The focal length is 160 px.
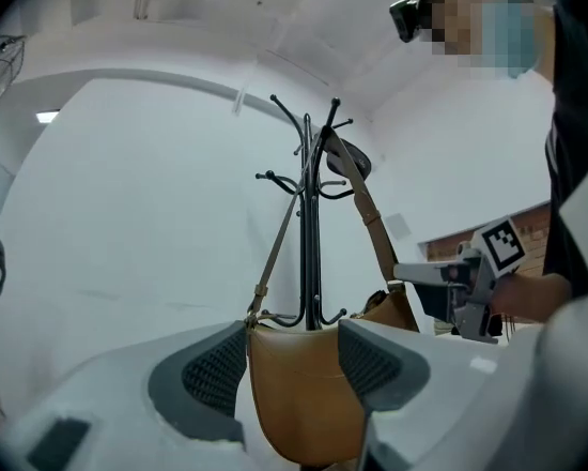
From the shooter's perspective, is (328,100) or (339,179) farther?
(328,100)

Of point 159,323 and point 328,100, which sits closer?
point 159,323

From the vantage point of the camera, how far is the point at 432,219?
1076 millimetres

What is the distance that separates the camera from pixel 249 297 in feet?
1.810

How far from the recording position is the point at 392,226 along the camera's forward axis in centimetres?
120.5

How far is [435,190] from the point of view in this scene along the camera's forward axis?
1087mm

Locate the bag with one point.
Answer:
(300, 400)

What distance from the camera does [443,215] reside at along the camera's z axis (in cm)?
101.9

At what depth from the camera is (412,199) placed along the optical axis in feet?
4.021

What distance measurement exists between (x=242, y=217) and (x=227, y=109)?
663mm

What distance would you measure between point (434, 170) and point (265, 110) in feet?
4.744

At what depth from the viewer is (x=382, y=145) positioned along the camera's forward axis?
1552mm

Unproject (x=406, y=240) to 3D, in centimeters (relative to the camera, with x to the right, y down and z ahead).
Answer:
(94.7, 3.2, 119.3)

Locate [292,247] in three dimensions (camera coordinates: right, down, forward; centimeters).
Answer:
(-0.7, 5.4, 70.7)

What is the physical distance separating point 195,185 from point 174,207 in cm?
11.7

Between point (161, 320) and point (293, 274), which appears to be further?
point (293, 274)

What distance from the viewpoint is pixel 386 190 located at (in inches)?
54.12

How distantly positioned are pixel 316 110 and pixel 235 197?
1050 millimetres
